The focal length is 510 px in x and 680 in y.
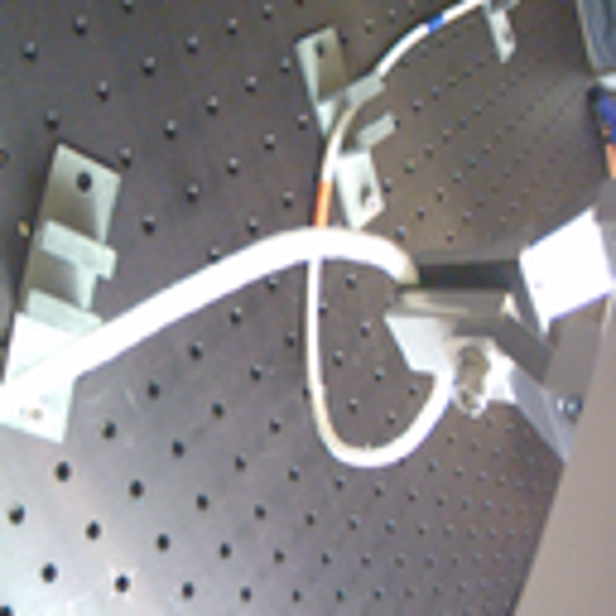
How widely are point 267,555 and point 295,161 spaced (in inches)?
6.36

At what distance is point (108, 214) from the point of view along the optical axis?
20.5 centimetres

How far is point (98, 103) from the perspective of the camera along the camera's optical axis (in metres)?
0.205

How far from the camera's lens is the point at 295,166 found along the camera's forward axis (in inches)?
10.66

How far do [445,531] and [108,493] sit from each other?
25.4cm

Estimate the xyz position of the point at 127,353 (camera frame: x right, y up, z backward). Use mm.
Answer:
(-78, -16, -215)

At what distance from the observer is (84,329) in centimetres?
17.8

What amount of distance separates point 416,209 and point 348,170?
0.064 meters

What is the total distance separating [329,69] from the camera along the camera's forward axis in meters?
0.281

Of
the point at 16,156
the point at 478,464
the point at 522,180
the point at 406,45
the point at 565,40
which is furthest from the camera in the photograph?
the point at 565,40

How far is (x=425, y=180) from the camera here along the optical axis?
13.26 inches

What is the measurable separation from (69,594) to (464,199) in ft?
1.057

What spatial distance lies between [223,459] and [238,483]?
0.044 feet

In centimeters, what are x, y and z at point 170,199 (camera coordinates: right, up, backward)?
(-6.2, 3.7, -22.7)

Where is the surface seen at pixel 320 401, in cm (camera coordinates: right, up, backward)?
(0.9, -3.8, -26.7)

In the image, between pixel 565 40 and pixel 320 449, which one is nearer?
pixel 320 449

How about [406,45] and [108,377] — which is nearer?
[108,377]

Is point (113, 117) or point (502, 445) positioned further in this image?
point (502, 445)

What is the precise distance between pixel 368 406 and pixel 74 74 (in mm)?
214

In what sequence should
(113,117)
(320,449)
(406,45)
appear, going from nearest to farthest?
(113,117) → (320,449) → (406,45)

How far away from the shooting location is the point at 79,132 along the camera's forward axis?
200 millimetres

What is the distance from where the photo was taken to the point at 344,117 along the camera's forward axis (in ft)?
0.928

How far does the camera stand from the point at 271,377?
10.31 inches
